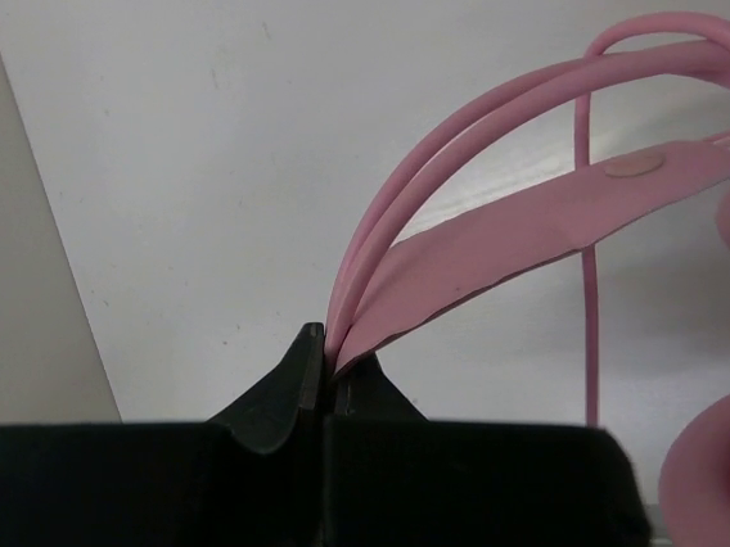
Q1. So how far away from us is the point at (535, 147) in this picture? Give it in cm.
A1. About 29.7 cm from the camera.

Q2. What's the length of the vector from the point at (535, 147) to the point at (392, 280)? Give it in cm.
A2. That's roughly 21.4 cm.

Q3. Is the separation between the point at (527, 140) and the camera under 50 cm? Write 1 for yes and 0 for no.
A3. 1

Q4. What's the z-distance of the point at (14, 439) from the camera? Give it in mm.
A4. The point at (14, 439) sits about 33 mm away.

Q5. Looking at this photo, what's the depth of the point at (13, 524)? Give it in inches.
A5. Somewhere near 1.2 in.

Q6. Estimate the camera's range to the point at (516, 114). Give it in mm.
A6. I'd estimate 117 mm.

